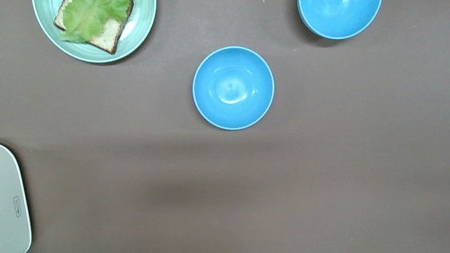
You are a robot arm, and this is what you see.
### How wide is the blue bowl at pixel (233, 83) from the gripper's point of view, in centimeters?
It's about 13.7 cm across.

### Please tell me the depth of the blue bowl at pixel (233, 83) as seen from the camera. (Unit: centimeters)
Around 53.4 cm.

